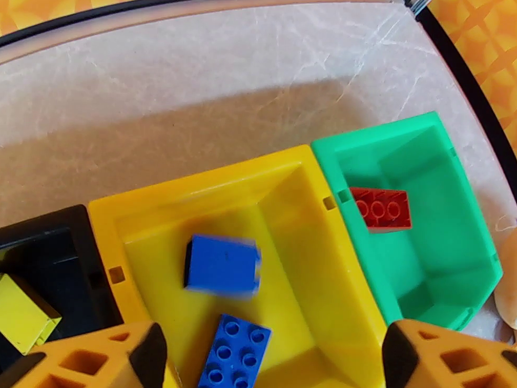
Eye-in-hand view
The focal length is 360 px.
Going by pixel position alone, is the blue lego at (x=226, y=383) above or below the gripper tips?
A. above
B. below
B

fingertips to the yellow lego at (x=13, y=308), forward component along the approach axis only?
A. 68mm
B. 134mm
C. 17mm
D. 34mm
D

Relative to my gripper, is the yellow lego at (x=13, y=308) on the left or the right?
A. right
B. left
B

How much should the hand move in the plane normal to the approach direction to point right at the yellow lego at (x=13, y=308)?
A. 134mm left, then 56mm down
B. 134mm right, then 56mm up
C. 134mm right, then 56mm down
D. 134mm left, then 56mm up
A

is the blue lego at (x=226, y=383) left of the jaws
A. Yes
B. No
A

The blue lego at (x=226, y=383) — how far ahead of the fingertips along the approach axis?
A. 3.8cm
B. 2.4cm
A

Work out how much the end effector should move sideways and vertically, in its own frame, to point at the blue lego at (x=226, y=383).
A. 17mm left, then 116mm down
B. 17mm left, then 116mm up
A

